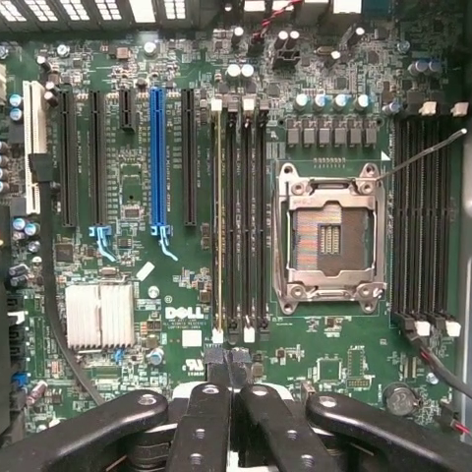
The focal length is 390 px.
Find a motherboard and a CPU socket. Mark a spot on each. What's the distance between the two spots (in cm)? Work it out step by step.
Motherboard: pixel (231, 213), depth ≈ 26.4 cm
CPU socket: pixel (327, 218), depth ≈ 26.3 cm
Difference in the image plane ≈ 6.6 cm
Depth difference = 26.4 − 26.3 = 0.1 cm
Distance = √(difference in the image plane² + depth difference²) = √(6.6² + 0.1²) = 6.6 cm
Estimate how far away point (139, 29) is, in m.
0.259
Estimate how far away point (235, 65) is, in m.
0.253
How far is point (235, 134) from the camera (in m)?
0.261
